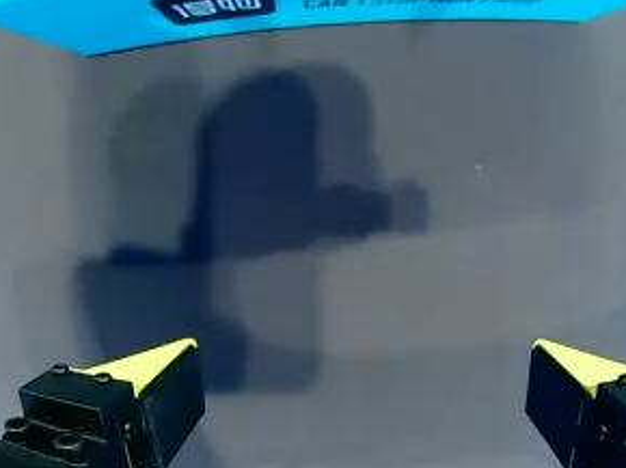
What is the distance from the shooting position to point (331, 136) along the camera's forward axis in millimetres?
284

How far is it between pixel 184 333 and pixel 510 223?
0.244 m

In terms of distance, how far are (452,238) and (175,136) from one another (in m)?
0.196

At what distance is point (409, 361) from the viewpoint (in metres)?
0.324

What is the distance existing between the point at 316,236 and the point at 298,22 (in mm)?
136

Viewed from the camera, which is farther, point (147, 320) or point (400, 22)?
point (147, 320)

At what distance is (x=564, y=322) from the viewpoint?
0.325 meters

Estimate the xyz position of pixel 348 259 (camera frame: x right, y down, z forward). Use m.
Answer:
(0.023, 0.017, 0.304)

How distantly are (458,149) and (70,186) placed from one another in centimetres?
26.8

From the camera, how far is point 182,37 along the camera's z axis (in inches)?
10.17

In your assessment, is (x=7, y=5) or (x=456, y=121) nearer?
(x=7, y=5)

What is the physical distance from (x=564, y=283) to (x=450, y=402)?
130 mm

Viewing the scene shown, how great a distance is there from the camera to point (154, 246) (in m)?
0.297

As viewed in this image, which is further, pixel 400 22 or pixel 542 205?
pixel 542 205

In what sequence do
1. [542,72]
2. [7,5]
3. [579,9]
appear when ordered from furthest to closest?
[542,72], [579,9], [7,5]

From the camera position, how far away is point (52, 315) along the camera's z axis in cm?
30.8

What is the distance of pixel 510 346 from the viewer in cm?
32.6

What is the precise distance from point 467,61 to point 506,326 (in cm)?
19.8

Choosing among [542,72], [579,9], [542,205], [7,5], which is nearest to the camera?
[7,5]

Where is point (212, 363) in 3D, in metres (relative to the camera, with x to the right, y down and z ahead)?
(-0.074, 0.095, 0.319)

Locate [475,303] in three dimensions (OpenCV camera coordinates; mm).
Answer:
(117, 52, 316)

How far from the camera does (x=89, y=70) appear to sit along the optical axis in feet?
0.878

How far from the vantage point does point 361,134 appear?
28.5 centimetres
